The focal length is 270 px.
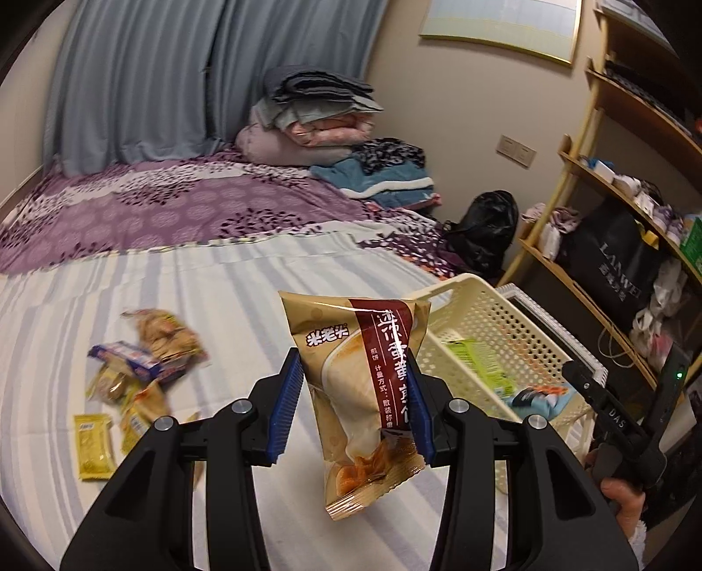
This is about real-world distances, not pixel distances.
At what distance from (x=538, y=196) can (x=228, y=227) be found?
1114 millimetres

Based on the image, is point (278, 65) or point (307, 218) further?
point (278, 65)

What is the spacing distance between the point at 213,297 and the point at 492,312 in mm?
431

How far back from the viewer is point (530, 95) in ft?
2.321

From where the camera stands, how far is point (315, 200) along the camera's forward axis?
96.4cm

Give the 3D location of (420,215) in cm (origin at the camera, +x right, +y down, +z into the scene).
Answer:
(31.8, -32.3, 114.0)

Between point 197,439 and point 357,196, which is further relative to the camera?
point 357,196

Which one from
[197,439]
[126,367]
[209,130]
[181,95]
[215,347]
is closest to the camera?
[197,439]

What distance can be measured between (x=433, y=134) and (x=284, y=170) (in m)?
0.764

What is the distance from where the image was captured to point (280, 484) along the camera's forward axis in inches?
7.71

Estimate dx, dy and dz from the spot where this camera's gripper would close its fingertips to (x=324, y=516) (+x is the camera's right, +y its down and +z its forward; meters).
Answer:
(-0.021, 0.170, 0.048)

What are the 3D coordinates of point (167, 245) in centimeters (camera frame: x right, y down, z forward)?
(-44.8, -10.6, 55.9)

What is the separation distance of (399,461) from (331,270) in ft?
1.439

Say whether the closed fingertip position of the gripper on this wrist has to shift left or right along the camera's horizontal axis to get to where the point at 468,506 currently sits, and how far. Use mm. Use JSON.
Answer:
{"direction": "right", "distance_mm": 26}

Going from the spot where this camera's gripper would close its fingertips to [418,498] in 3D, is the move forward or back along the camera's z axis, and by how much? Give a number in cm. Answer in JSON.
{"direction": "forward", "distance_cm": 7.5}

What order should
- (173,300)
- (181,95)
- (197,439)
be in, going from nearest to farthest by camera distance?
1. (197,439)
2. (173,300)
3. (181,95)

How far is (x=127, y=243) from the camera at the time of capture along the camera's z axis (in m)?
0.514

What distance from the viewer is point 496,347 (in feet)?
1.234

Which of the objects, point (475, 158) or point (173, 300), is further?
point (475, 158)

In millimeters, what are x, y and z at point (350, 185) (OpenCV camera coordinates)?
(12, -475, 1188)

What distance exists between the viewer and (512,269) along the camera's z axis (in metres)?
0.735

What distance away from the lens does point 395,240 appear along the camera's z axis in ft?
2.919

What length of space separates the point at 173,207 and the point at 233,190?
0.260 m

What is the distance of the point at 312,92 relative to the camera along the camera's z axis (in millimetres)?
956

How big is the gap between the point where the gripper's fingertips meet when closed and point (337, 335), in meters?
0.026

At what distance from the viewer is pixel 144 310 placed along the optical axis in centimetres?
25.3

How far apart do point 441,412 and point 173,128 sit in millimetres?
1498
